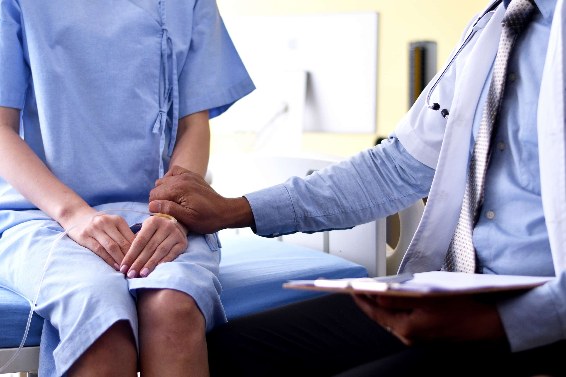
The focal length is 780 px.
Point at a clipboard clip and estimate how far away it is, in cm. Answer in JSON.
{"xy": [386, 280], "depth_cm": 88.0}
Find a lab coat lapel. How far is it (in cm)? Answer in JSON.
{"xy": [453, 157], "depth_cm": 108.0}
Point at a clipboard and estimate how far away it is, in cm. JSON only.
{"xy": [423, 285], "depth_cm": 80.2}
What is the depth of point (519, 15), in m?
1.050
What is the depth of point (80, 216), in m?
1.080
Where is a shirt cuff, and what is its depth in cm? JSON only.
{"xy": [272, 211], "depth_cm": 116.4}
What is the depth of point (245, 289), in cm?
117.4
